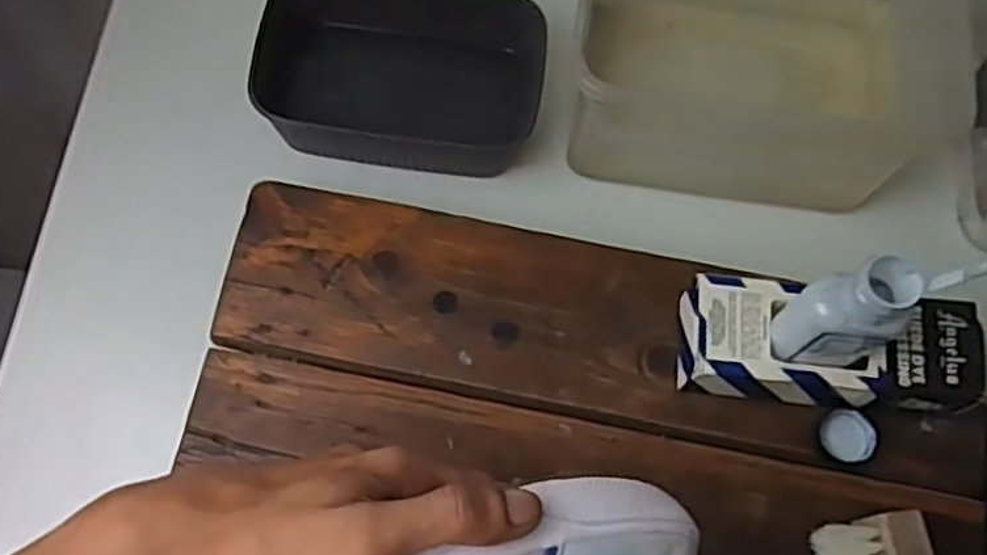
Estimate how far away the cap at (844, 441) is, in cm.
43.0
